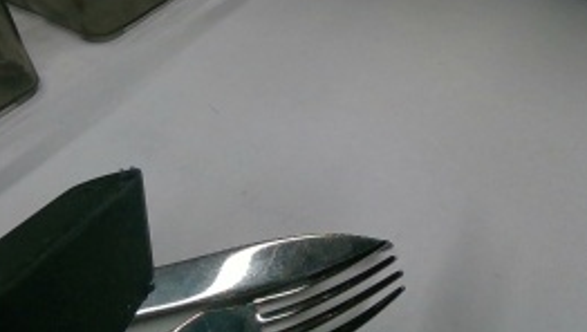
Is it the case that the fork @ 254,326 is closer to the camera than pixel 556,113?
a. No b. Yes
b
